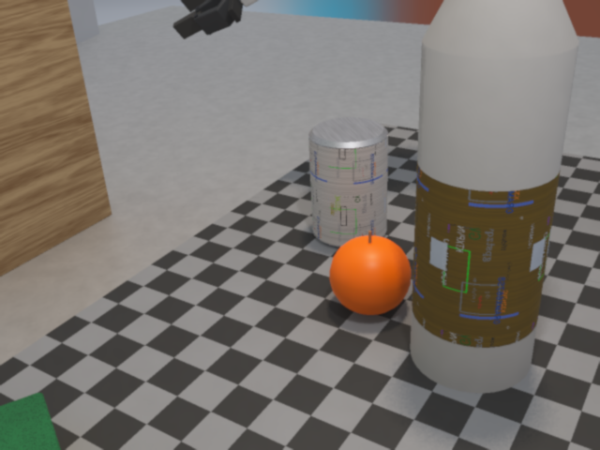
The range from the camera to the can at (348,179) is 600 millimetres.
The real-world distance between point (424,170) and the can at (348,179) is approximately 189 millimetres.
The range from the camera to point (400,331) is 524 millimetres.
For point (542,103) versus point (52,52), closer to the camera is point (542,103).
